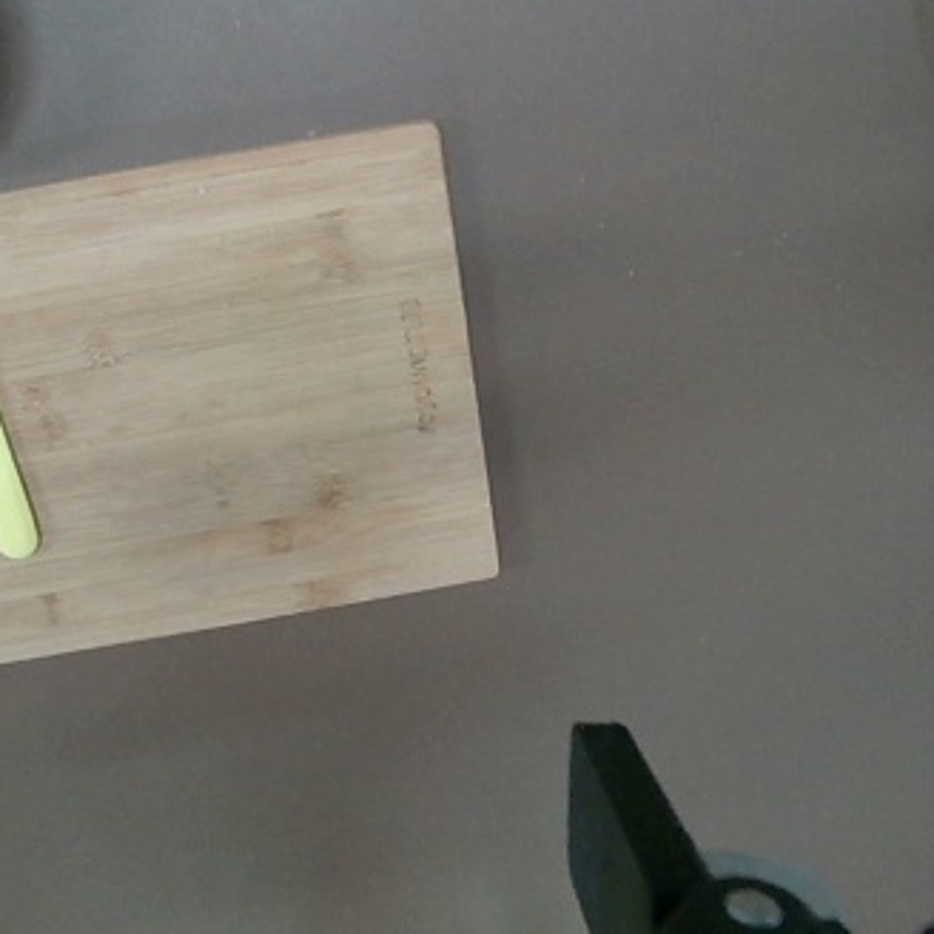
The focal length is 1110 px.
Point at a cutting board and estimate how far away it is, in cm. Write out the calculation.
Location: (149, 394)
Endpoints: (107, 179), (183, 631)
Apparent size = sqrt((183 - 107)**2 + (631 - 179)**2) = 458 px
Physical size ~ 23.5 cm
Depth = focal length * physical size / apparent size = 1110 * 23.5 / 458 = 57.0 cm
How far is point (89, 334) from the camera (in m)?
0.535
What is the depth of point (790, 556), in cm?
59.5
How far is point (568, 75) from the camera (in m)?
0.533
